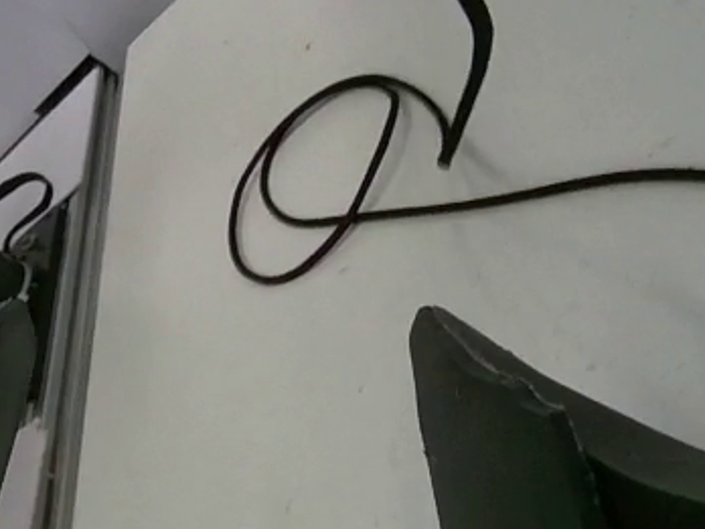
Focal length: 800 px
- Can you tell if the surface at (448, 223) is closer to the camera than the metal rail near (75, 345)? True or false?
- true
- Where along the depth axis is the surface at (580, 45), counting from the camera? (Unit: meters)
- Maybe 0.355 m.
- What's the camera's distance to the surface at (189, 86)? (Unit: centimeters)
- I'd estimate 61.5 cm.
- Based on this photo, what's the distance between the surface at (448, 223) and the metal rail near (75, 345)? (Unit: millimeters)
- My estimate is 321 mm.
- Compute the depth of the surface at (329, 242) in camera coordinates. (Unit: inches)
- That's 15.5 in.
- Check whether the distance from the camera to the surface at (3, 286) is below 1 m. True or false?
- true
